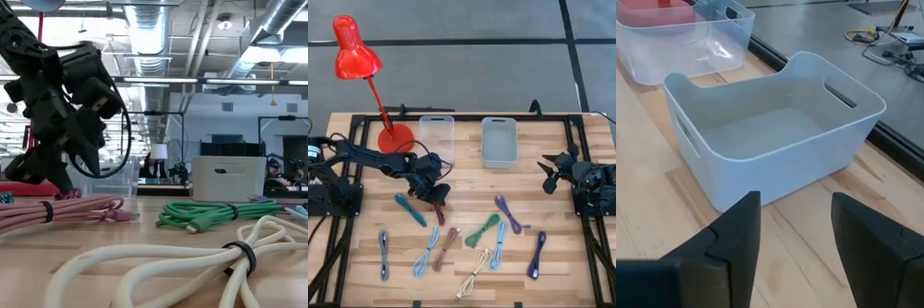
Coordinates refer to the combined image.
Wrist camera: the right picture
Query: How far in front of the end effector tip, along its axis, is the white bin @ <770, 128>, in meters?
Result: 0.250
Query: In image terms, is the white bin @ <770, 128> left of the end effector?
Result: Yes.
